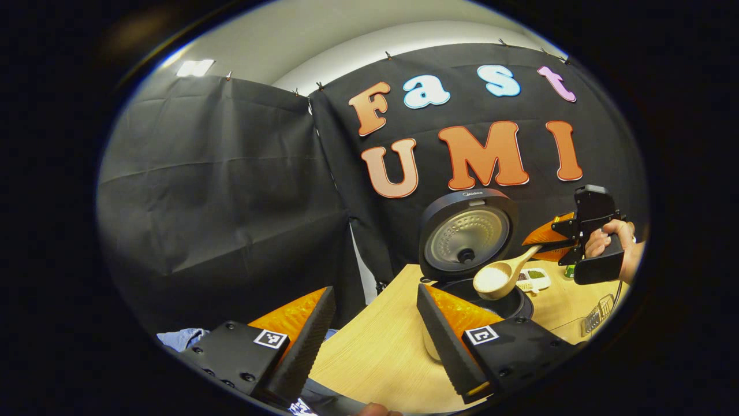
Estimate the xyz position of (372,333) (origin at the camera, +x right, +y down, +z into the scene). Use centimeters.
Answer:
(0.7, 37.3, 39.6)

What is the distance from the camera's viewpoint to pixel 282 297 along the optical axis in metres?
0.647

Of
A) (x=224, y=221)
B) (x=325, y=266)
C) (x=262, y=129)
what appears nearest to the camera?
(x=224, y=221)

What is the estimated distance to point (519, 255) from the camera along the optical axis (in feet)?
1.987

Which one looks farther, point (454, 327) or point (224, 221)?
point (224, 221)

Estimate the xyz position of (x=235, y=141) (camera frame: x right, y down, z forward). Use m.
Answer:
(-0.558, -0.330, 0.566)

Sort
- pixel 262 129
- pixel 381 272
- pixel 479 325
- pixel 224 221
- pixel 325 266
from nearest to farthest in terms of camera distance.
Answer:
pixel 479 325, pixel 224 221, pixel 262 129, pixel 325 266, pixel 381 272

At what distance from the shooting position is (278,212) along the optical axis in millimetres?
717

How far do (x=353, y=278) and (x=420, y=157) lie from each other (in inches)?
35.75

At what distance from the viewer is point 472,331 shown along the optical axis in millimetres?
61

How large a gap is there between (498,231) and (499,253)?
0.249 ft

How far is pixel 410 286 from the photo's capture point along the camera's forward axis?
660 mm

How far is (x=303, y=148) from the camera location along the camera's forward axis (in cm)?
91.2

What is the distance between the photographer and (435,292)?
0.124 m

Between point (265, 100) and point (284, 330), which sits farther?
point (265, 100)

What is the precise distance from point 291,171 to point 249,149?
0.250m

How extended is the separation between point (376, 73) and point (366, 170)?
0.676m

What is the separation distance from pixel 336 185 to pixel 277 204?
17.12 inches

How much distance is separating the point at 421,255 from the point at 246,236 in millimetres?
594

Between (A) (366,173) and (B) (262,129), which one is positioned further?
(A) (366,173)

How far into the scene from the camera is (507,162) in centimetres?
54.6

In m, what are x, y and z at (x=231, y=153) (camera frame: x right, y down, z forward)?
(-0.550, -0.261, 0.549)

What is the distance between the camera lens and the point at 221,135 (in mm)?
508
